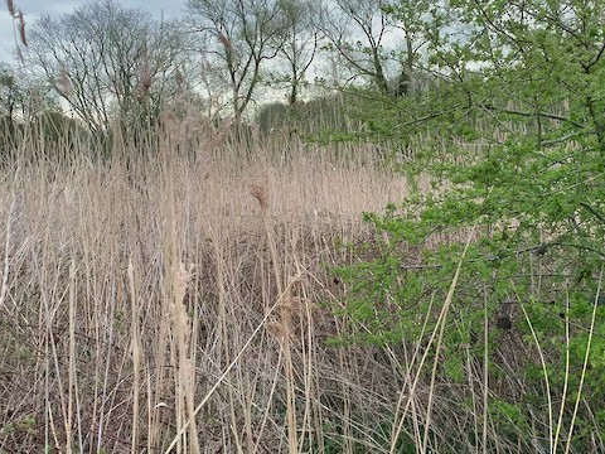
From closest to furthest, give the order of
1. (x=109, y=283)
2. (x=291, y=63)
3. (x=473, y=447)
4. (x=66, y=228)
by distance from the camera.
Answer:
1. (x=473, y=447)
2. (x=109, y=283)
3. (x=66, y=228)
4. (x=291, y=63)

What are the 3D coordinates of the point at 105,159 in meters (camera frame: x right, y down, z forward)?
(-0.98, -0.33, 3.52)

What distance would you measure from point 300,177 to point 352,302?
2.32m

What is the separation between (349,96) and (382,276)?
1223 millimetres

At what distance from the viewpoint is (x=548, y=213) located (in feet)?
5.61

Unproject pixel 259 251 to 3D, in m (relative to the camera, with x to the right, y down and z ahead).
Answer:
(-0.18, 0.10, 2.97)

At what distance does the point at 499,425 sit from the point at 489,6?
1.26 metres

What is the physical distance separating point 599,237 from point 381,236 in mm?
1431

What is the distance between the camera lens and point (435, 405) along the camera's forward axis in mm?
2362

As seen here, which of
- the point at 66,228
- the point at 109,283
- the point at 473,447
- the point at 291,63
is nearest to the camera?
the point at 473,447

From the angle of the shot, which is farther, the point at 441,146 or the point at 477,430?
the point at 441,146

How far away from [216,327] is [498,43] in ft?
4.93

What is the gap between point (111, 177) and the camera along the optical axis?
2.96 metres

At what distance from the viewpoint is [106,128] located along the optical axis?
10.2 ft

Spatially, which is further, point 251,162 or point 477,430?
point 251,162

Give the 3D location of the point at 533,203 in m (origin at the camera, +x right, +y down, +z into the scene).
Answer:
(0.56, -0.06, 1.70)

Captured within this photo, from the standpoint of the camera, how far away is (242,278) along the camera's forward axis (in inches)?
132

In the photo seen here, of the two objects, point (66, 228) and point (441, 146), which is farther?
point (66, 228)

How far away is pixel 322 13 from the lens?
17.1 meters

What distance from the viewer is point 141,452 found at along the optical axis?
1841mm

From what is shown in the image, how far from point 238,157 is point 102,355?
6.73 feet

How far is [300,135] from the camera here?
2789mm

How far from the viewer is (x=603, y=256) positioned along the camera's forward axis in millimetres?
2030
